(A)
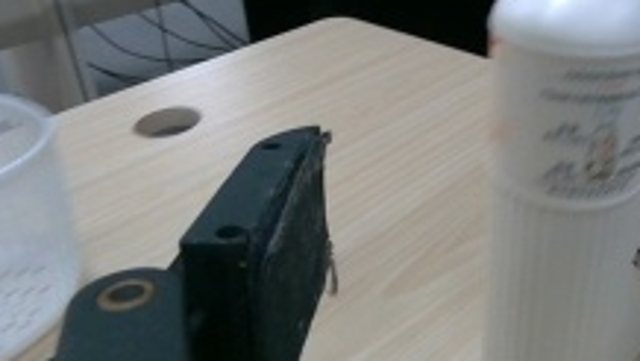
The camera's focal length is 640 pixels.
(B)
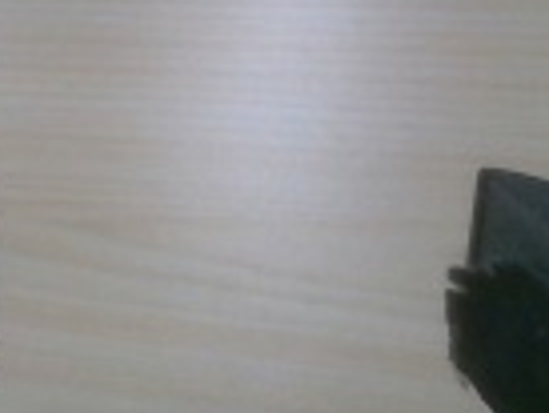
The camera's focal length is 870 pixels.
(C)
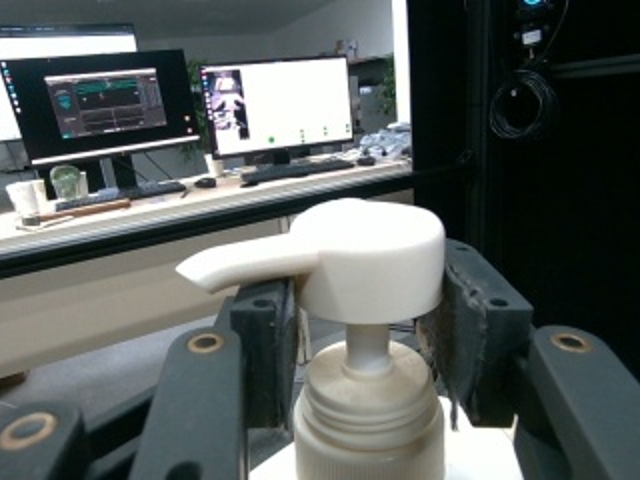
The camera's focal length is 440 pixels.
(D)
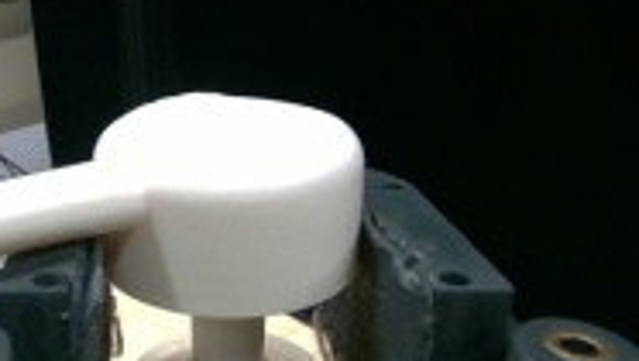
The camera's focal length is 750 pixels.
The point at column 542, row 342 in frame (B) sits 3 in from the camera.
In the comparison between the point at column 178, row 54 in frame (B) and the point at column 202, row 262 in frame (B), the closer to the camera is the point at column 202, row 262 in frame (B).
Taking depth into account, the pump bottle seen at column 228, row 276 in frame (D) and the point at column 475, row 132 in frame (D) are 43 in apart.
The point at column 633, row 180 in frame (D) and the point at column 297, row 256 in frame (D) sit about 41 in from each other.
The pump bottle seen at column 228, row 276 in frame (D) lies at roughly 3 in from the camera.
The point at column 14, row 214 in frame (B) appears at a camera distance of 9 in.
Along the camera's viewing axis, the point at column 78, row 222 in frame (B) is 9 in out.
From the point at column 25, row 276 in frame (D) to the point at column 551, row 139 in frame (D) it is 42 in.
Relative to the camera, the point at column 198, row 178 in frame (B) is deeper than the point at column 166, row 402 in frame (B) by 2 in.
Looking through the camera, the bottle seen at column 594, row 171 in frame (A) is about 7 in away.
